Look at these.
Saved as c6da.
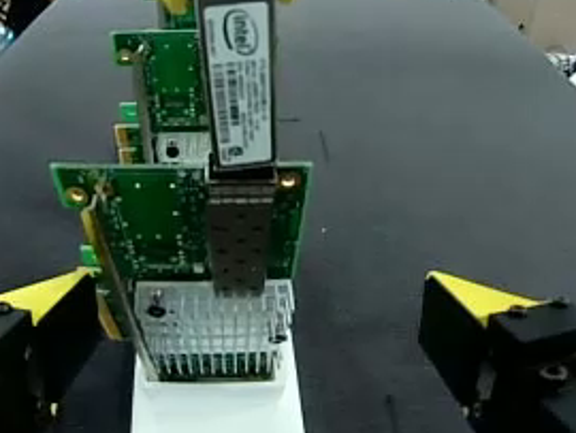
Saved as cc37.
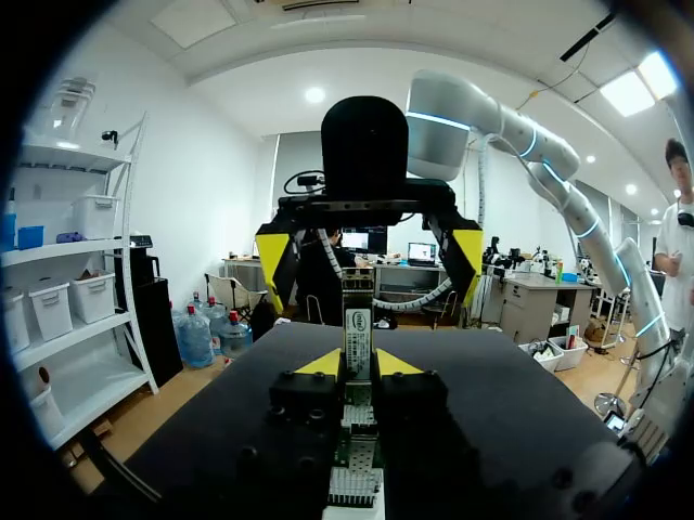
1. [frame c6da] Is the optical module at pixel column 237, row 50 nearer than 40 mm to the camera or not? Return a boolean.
false
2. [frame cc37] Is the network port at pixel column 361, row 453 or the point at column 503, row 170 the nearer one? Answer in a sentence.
Comparing how far the network port at pixel column 361, row 453 and the point at column 503, row 170 are from the camera, the nearer is the network port at pixel column 361, row 453.
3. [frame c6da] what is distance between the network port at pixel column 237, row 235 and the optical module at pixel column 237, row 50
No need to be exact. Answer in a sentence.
The distance of the network port at pixel column 237, row 235 from the optical module at pixel column 237, row 50 is about 44 mm.
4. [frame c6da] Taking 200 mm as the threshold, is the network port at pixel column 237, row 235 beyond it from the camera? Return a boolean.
false
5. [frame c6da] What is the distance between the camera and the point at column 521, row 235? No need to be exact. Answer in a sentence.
Looking through the camera, the point at column 521, row 235 is about 298 mm away.
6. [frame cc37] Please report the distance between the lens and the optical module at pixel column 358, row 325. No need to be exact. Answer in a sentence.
Judging by eye, the optical module at pixel column 358, row 325 is 111 mm from the camera.
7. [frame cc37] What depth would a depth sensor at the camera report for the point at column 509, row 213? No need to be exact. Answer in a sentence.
The distance between the lens and the point at column 509, row 213 is 2658 mm.
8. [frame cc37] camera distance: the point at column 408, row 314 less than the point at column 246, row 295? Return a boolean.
false
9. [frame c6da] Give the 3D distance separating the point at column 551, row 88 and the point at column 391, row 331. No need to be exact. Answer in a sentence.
The straight-line distance between the point at column 551, row 88 and the point at column 391, row 331 is 389 mm.
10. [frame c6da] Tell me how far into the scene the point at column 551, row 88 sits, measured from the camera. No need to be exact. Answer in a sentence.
The point at column 551, row 88 lies at roughly 454 mm from the camera.
